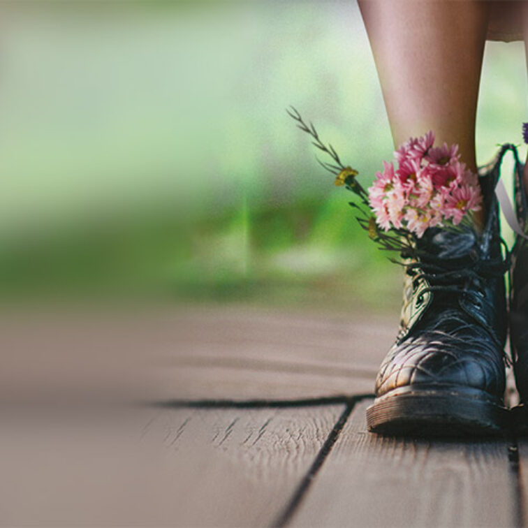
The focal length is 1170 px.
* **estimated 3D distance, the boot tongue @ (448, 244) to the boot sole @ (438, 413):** 16.5 centimeters
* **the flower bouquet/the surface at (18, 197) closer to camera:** the flower bouquet
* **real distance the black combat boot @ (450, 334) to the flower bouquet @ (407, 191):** 12.6 centimeters
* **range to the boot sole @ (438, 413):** 83.6 centimeters
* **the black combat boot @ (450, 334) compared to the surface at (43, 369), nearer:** the black combat boot @ (450, 334)
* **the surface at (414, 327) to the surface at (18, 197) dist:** 58.2 centimeters
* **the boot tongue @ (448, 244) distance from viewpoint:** 94.2 centimeters
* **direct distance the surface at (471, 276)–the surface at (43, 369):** 38.5 centimeters
